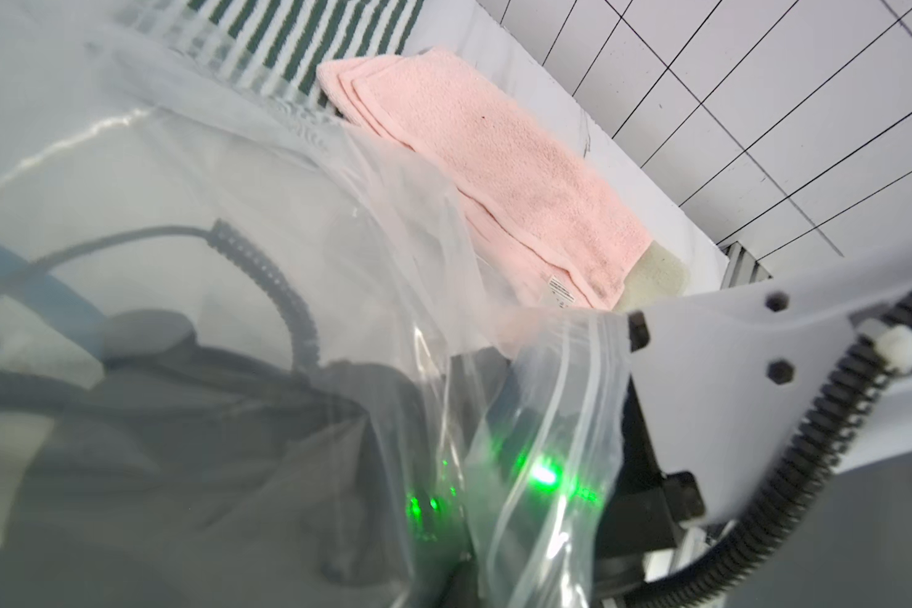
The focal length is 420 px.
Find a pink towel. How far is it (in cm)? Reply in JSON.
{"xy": [554, 230], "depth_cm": 41.3}
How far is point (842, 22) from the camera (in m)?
0.419
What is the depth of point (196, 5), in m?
0.341
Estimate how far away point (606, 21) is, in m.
0.525
